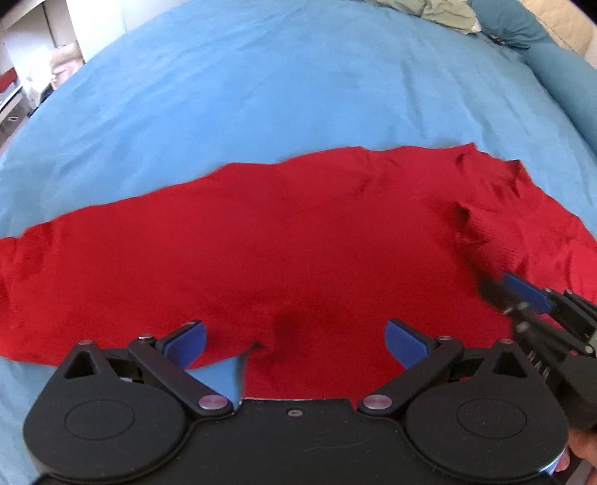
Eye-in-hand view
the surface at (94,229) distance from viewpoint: 18.2 cm.
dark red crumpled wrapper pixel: Not found.
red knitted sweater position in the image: (261,243)
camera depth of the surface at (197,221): 19.1 cm.
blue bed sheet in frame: YES.
